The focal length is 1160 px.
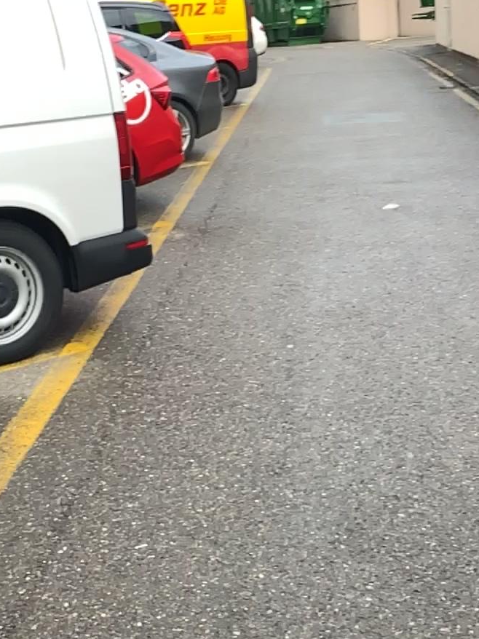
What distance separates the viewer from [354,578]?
3161mm

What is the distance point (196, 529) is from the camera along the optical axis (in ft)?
11.5

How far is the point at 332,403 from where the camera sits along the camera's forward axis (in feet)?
14.8

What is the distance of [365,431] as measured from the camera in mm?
4224

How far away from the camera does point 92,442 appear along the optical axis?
13.9ft
